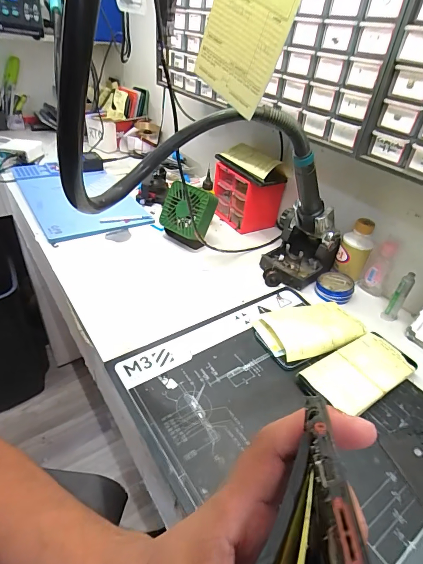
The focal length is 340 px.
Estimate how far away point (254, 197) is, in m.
0.71
